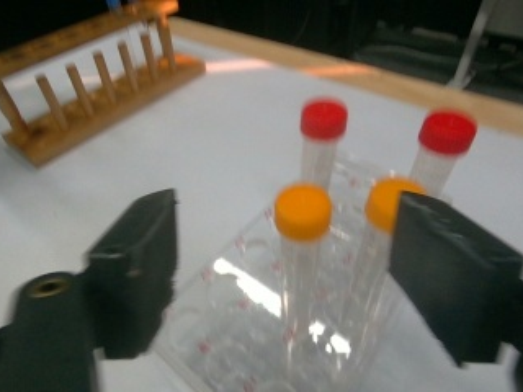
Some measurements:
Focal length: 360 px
| farther from lens, the wooden rack or the orange cap at (301, 204) | the wooden rack |
| the wooden rack at (44, 136) to the orange cap at (301, 204) dist | 33.1 cm |
| the orange cap at (301, 204) width estimate | 2.0 cm |
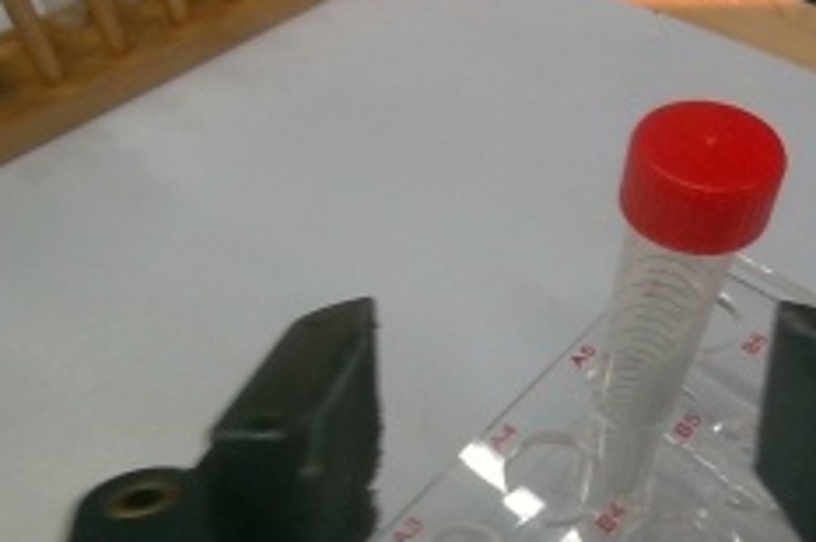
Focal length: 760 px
| the red cap at (705, 159) width estimate | 1.9 cm |
